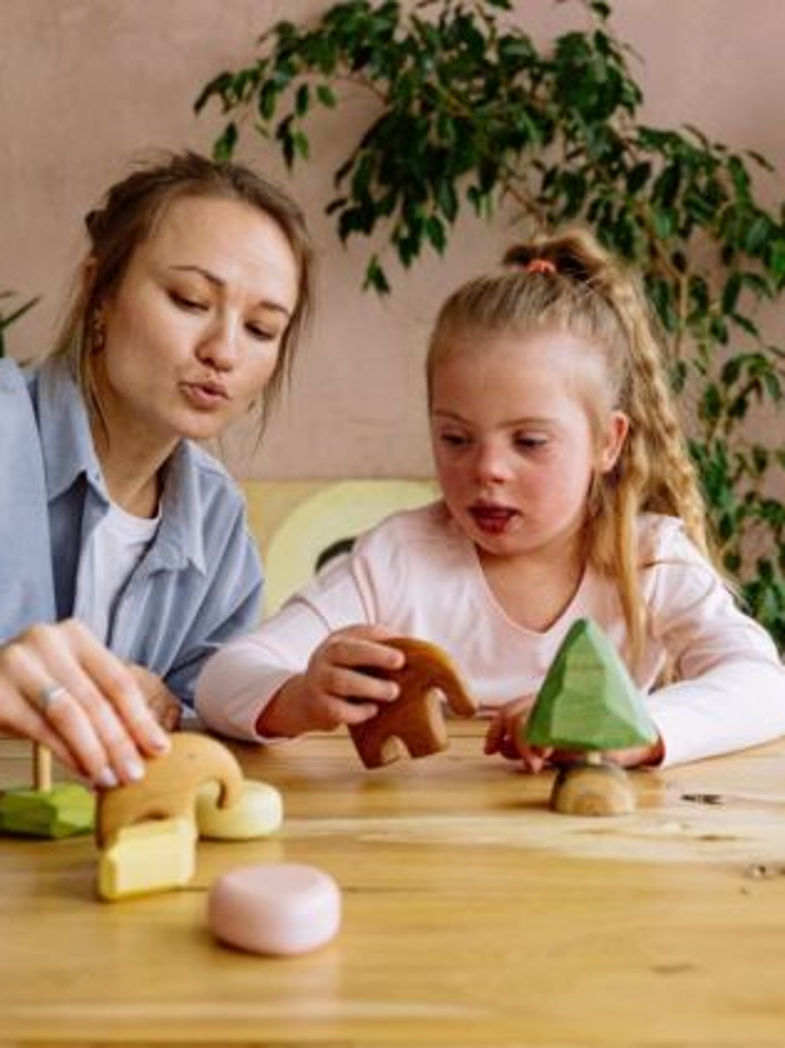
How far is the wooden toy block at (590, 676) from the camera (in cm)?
120.4
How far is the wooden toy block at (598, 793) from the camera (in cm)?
119.8
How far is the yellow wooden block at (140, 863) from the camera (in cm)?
99.0
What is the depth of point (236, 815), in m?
1.11
